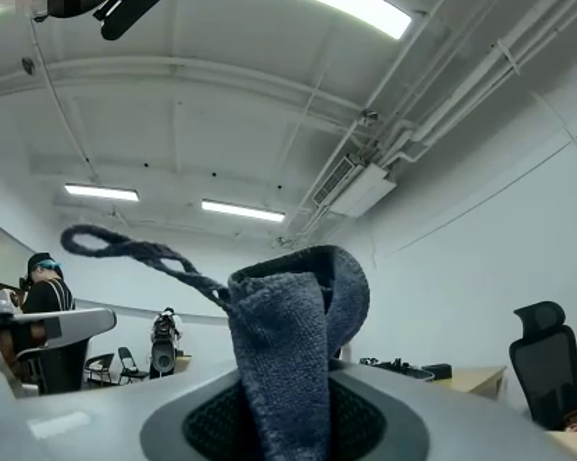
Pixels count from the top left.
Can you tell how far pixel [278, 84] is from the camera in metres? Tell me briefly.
It's about 2.08 metres away.
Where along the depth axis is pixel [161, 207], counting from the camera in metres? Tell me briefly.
I'd say 3.68 metres.
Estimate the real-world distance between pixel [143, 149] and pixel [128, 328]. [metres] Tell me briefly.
About 3.07 metres, straight-line.
